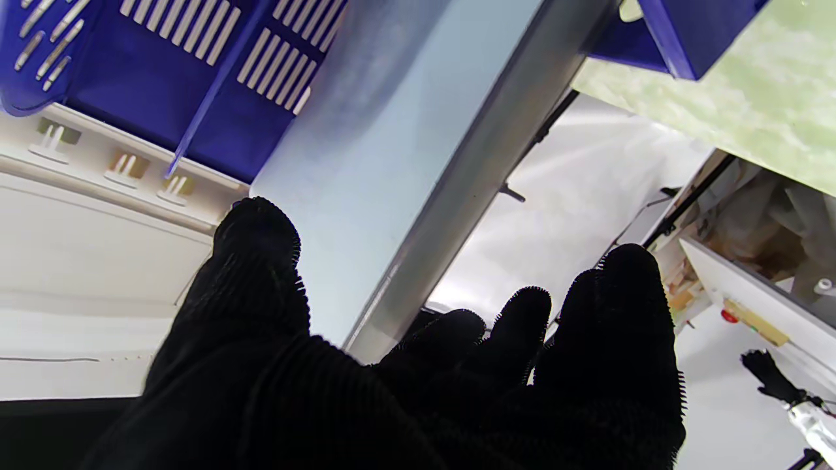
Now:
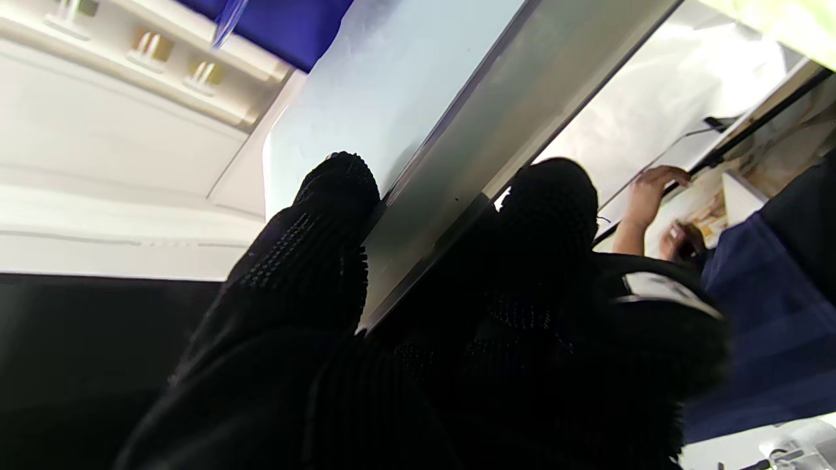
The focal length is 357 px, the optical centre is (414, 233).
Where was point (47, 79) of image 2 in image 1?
[22, 201]
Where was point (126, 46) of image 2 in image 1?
[103, 167]
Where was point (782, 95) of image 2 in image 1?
[712, 166]
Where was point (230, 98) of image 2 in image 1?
[201, 206]
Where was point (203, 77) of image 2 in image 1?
[176, 189]
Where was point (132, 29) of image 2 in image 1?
[111, 152]
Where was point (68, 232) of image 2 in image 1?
[24, 350]
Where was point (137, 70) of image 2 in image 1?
[111, 187]
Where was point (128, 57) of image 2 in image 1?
[105, 176]
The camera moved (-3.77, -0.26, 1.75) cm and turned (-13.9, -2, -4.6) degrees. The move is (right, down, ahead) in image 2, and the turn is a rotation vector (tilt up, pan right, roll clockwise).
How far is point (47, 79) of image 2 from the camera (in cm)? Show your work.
Same point in image 1: (22, 201)
Lens distortion: too large to triangulate
Depth by eye: about 47.0 cm
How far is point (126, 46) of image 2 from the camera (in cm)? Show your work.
Same point in image 1: (103, 167)
Lens distortion: small
Corrected for the turn = (103, 167) rotated by (13.9, 2, 4.6) degrees = (109, 48)
Disparity in x = 109 - 126 = -17 px
Pixels from centre = 109 - 414 = -305 px
Depth = (focal length * move right - pixels from centre * move ahead) / disparity = (357 * (-3.77) - (-305) * 1.75) / (-17) = (-1345.89 - (-533.75)) / (-17) = -812.14 / (-17) = 47.8 cm
